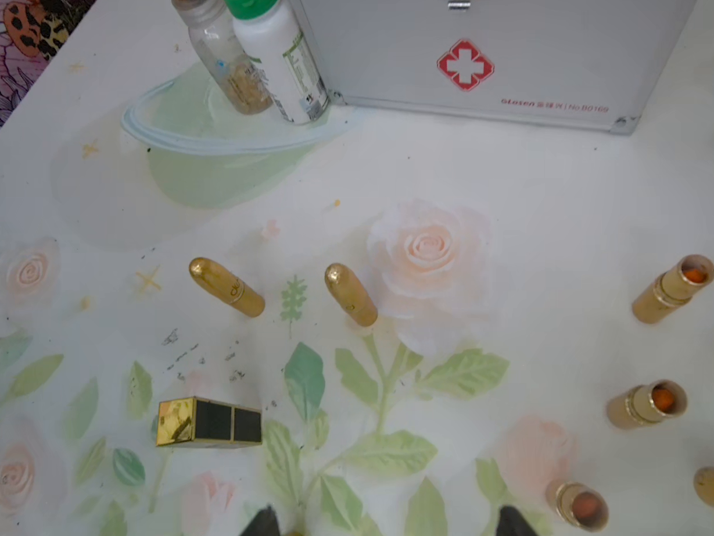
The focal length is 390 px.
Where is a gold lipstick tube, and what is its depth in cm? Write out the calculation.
Position in the image: (673, 289)
Edge pixels: (636, 317), (710, 261)
Apparent span = sqrt((710 - 636)^2 + (317 - 261)^2) = 93 px
Physical span: about 5.5 cm
Distance from the camera = focal length * physical span / apparent span = 390 * 5.5 / 93 = 23.1 cm
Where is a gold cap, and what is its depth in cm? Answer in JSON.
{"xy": [212, 274], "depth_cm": 25.3}
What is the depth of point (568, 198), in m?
0.29
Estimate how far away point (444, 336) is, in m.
0.28
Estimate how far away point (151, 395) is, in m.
0.31
